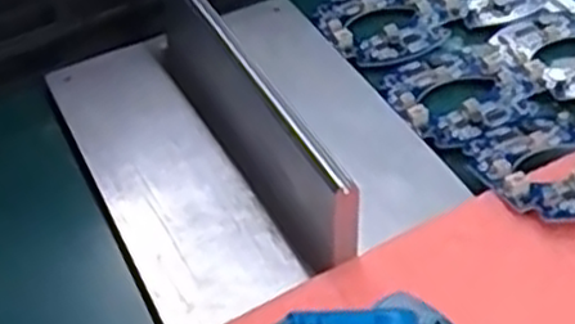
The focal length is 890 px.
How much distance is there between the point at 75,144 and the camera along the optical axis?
40.6 centimetres

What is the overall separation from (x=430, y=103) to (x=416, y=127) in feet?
0.067

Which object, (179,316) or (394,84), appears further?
(394,84)

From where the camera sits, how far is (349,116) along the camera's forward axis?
0.413 metres

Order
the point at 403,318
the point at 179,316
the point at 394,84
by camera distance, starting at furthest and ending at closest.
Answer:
1. the point at 394,84
2. the point at 179,316
3. the point at 403,318

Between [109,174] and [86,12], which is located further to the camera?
[86,12]

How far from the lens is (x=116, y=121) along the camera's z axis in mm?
418

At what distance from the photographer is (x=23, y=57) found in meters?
0.445

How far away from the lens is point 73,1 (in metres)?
0.443

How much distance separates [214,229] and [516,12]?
213 millimetres

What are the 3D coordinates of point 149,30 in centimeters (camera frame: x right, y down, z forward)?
(-7.4, -7.1, 47.0)

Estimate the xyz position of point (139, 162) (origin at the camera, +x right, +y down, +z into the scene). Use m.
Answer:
(-0.068, 0.000, 0.402)

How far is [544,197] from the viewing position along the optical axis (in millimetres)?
357

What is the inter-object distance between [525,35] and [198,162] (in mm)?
183

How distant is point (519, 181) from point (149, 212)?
0.499 feet

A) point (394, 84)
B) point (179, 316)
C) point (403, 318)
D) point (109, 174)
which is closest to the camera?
point (403, 318)

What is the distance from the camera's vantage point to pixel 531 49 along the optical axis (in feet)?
1.483

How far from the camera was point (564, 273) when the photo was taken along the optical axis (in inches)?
13.36

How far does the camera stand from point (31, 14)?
17.04 inches

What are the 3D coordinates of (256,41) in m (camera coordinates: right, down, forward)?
(-0.016, -0.062, 0.455)

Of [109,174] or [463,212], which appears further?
[109,174]

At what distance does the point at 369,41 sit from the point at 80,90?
15.1 centimetres

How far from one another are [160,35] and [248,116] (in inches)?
4.00
